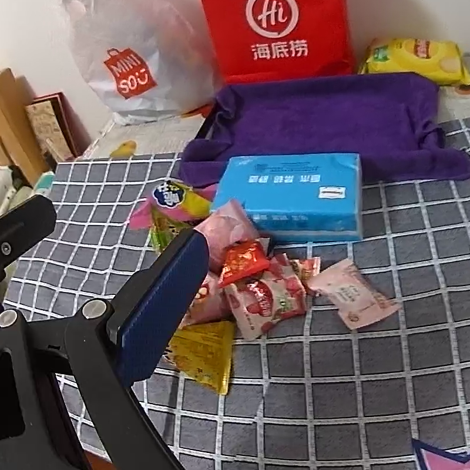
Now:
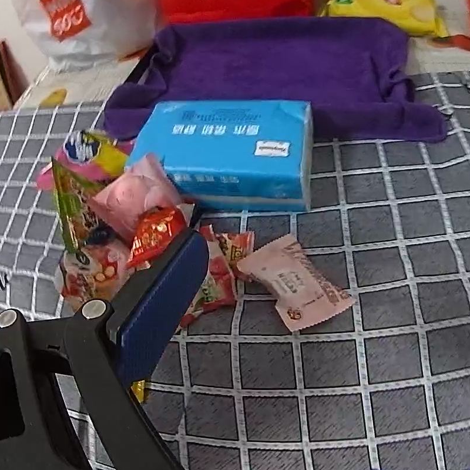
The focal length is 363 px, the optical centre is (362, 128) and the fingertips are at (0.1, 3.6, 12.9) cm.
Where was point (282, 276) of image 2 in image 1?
[343, 289]
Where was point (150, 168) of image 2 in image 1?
[234, 211]
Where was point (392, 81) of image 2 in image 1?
[425, 131]
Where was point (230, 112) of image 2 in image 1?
[294, 164]
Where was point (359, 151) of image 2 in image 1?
[400, 191]
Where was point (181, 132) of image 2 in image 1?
[256, 181]
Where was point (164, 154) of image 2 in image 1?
[244, 199]
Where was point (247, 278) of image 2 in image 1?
[315, 293]
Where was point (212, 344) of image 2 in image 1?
[288, 344]
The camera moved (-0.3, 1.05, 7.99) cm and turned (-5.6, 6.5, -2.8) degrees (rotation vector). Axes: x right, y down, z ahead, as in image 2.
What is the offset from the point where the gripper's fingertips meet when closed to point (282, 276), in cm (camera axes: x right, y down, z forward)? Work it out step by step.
Same point in image 1: (343, 289)
Lens distortion: too large to triangulate
Depth by eye ≈ 23.3 cm
Right of the camera ≈ -5.5 cm
Down from the camera ≈ 10.2 cm
From the fingertips = (right, down, depth) - fingertips = (-5.5, 10.2, 23.3) - (0.1, 3.6, 12.9) = (-5.6, 6.6, 10.4) cm
Would closing now pinch that exact spot? no
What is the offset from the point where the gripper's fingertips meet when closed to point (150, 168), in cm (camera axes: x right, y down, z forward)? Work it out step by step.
Same point in image 1: (234, 211)
Lens distortion: too large to triangulate
Depth by eye ≈ 24.7 cm
Right of the camera ≈ -16.5 cm
Down from the camera ≈ 3.1 cm
From the fingertips = (right, down, depth) - fingertips = (-16.5, 3.1, 24.7) - (0.1, 3.6, 12.9) = (-16.6, -0.5, 11.8) cm
Would closing now pinch that exact spot? no
